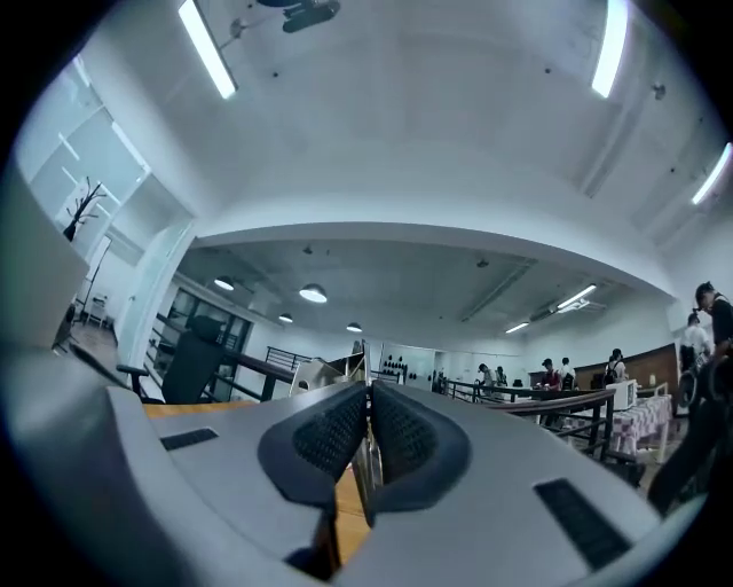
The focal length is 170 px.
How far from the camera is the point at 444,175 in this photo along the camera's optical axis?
1.794m

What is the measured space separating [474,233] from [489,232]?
144mm

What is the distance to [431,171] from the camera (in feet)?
6.022

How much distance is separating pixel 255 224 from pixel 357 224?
4.626 feet

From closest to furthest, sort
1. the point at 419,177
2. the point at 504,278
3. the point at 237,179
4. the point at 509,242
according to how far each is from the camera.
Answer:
the point at 509,242 < the point at 419,177 < the point at 237,179 < the point at 504,278

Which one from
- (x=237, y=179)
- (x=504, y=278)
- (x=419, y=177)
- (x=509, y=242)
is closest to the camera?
(x=509, y=242)

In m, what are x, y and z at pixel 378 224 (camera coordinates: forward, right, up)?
(1.613, 0.073, 0.710)

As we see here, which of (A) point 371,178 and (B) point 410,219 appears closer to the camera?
(B) point 410,219

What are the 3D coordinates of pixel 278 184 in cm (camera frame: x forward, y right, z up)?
(220.5, -140.5, 173.2)

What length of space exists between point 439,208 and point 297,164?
7.758 ft

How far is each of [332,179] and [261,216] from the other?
3.481 feet

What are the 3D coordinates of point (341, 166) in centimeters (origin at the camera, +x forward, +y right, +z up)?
(207.1, -40.3, 181.2)

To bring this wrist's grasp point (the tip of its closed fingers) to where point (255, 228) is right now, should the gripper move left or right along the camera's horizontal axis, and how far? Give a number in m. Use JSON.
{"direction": "left", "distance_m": 1.447}

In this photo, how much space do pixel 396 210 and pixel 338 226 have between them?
0.619 metres

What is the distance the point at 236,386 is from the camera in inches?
41.91

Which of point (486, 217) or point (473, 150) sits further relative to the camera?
point (473, 150)

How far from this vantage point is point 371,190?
5.928 feet

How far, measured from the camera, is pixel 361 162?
6.686ft

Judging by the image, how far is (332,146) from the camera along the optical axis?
226.7 cm

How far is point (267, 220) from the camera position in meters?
1.907

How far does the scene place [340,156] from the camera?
2.159m

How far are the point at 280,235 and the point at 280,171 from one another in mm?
1417

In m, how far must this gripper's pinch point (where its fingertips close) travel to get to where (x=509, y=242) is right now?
1.974

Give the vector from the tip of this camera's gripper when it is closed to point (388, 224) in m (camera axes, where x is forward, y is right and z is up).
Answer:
(1.485, 0.178, 0.755)

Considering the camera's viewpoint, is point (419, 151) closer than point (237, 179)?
Yes

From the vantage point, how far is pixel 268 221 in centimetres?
189.1
